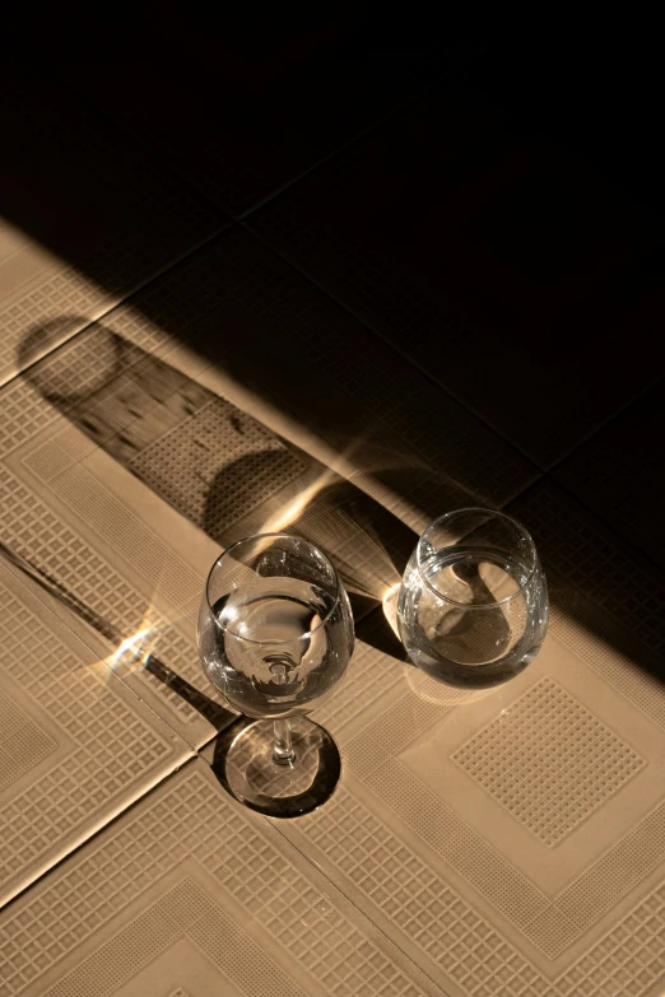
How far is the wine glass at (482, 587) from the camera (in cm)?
156.0
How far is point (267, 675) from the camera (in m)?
1.519
